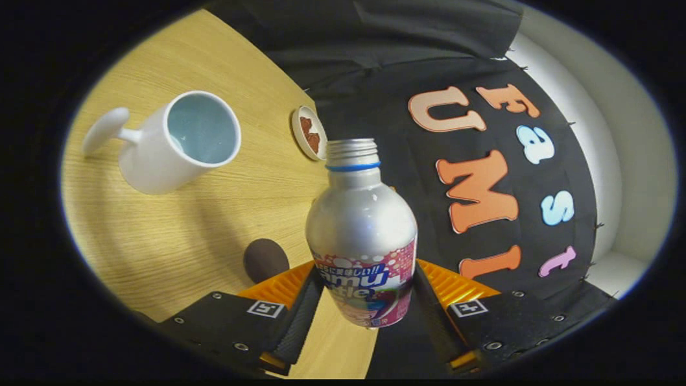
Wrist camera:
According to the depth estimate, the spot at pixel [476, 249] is 64.7 cm from the camera.
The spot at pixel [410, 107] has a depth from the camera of 77.1 cm.
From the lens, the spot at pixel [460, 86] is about 71.1 cm away.
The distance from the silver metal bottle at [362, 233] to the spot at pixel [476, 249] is 76.9 cm.
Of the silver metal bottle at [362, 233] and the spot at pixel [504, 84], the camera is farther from the spot at pixel [504, 84].
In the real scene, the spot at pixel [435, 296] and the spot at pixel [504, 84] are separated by 113.7 cm, point to point.
